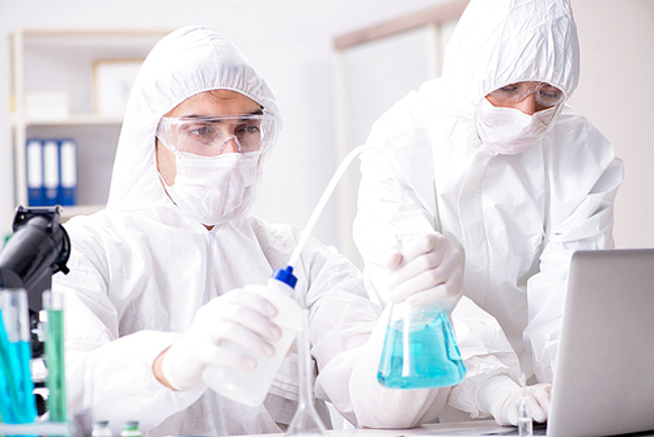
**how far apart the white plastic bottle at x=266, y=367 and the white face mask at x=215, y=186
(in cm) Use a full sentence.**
The actual distance between the white plastic bottle at x=266, y=367 and the white face mask at x=215, y=186 is close to 56.6 centimetres.

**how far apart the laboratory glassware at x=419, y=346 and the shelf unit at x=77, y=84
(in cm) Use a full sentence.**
The actual distance between the laboratory glassware at x=419, y=346 and the shelf unit at x=77, y=84 is close to 263.7 centimetres.

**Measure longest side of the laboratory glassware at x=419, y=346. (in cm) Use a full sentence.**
The overall length of the laboratory glassware at x=419, y=346 works out to 17.9 centimetres.

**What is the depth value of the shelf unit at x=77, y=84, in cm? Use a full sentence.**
The distance from the camera to the shelf unit at x=77, y=84 comes out to 354.8 centimetres.

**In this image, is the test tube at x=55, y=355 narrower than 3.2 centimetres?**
Yes.

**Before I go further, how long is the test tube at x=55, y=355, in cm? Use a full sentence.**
The span of the test tube at x=55, y=355 along its longest direction is 12.5 centimetres.

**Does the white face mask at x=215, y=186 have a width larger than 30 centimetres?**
No.

